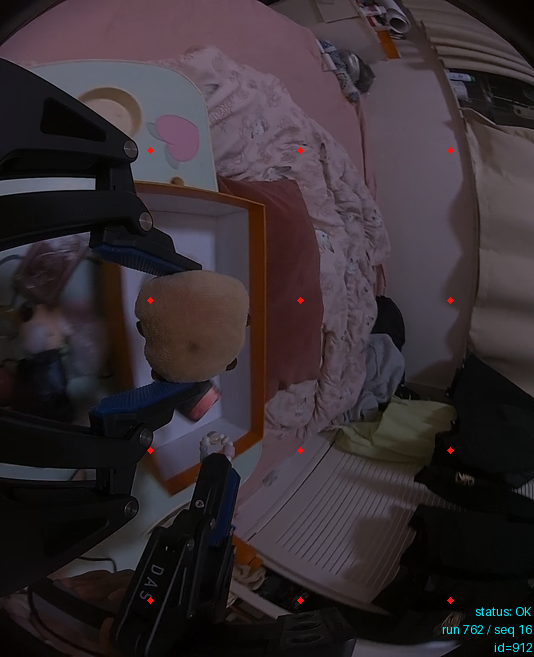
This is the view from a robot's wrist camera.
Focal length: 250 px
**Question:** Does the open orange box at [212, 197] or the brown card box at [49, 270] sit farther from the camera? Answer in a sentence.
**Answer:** Between the brown card box at [49, 270] and the open orange box at [212, 197], the one that lies farther from the camera is the open orange box.

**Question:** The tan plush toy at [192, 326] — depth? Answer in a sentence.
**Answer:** In camera coordinates, the tan plush toy at [192, 326] has a depth of 9.8 cm.

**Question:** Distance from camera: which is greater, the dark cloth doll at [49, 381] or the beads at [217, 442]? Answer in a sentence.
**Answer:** In this photo, of the dark cloth doll at [49, 381] and the beads at [217, 442], the more distant one is the beads.

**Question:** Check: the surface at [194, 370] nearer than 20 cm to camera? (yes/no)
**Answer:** Yes.

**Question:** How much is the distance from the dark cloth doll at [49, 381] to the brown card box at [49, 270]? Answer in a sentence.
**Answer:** Going straight from the dark cloth doll at [49, 381] to the brown card box at [49, 270] covers 7.3 cm.

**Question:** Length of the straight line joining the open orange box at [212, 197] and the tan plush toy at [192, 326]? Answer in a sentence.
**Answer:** The actual distance between the open orange box at [212, 197] and the tan plush toy at [192, 326] is close to 12.6 cm.

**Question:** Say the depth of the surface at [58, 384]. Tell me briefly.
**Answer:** The surface at [58, 384] is at a depth of 12.5 cm.

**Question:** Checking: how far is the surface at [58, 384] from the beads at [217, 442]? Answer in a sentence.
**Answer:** Going straight from the surface at [58, 384] to the beads at [217, 442] covers 12.0 cm.

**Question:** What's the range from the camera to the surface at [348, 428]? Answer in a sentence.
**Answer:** The surface at [348, 428] lies at roughly 90.9 cm from the camera.

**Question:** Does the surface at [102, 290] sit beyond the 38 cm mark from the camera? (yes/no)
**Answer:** No.

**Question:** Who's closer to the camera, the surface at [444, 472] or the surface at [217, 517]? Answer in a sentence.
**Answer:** Weighing the surface at [444, 472] against the surface at [217, 517] for camera distance, the nearer is the surface at [217, 517].

